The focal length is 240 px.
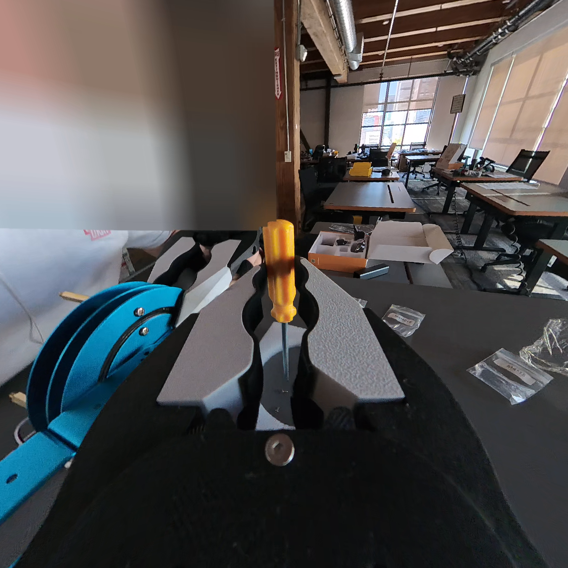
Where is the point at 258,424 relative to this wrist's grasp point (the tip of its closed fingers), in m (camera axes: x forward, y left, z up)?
(0.032, 0.019, -0.123)

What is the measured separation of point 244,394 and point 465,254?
3.58 metres

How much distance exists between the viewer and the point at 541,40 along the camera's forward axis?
15.046ft

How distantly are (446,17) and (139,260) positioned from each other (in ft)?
23.83

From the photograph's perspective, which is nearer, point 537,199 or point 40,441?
point 40,441

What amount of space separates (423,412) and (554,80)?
7.33 metres

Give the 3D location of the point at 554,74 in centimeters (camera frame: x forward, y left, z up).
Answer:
(424.4, -482.3, 373.8)

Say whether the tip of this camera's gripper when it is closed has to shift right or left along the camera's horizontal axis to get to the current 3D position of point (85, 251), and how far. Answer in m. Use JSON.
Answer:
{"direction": "left", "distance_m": 0.250}

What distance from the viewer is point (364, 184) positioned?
2895 millimetres

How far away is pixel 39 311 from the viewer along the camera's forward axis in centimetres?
27.1

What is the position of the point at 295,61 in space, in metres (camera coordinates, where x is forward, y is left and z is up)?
(2.643, -0.126, 2.465)

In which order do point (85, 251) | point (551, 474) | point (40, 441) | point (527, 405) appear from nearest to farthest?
point (40, 441) → point (551, 474) → point (527, 405) → point (85, 251)

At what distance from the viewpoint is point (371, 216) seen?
2.21 m

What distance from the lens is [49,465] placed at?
0.339 ft

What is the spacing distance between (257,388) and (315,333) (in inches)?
1.04

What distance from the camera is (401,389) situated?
2.60 inches

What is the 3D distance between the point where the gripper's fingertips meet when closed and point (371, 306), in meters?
0.21

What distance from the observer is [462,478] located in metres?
0.05

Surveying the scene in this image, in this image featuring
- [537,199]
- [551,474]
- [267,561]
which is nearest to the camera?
[267,561]

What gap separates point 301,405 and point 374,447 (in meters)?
0.17

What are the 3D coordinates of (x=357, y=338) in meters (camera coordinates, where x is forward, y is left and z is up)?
(0.082, -0.025, -0.019)

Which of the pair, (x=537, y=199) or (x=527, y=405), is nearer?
(x=527, y=405)

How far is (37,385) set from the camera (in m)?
0.13

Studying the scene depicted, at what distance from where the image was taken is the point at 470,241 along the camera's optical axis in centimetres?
318.7

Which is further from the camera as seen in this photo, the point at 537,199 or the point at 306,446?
the point at 537,199

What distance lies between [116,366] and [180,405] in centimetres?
10.8

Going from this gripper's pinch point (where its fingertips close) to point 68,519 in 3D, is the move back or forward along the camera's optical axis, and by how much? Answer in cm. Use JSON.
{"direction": "back", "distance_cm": 10.9}
